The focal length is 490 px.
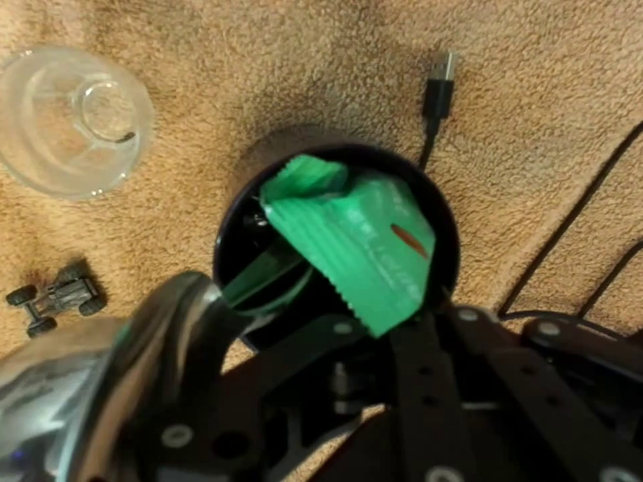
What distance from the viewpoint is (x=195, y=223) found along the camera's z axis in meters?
0.24

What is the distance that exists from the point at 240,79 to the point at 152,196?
0.07 metres

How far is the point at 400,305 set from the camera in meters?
0.13

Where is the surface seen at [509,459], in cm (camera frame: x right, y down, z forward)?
(3.2, 3.7, 8.3)

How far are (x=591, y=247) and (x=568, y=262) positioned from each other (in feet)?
0.05

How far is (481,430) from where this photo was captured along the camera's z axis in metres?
0.09

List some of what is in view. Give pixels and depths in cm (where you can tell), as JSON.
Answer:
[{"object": "packet", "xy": [355, 233]}, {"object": "small black toy car", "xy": [65, 294], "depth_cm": 23.4}]

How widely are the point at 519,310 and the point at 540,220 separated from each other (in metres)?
0.05

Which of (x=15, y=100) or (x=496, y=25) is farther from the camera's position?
(x=496, y=25)

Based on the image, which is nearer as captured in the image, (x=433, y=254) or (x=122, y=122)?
(x=433, y=254)

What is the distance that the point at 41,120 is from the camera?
19.5 cm

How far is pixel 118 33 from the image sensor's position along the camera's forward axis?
21.2 centimetres

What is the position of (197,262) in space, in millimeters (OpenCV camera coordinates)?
(-63, 11, 249)

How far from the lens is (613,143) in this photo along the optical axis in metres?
0.26

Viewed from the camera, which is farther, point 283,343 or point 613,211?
point 613,211

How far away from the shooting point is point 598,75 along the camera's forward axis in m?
0.24

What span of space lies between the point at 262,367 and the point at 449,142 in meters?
0.18

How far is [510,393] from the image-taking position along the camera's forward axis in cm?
9.0
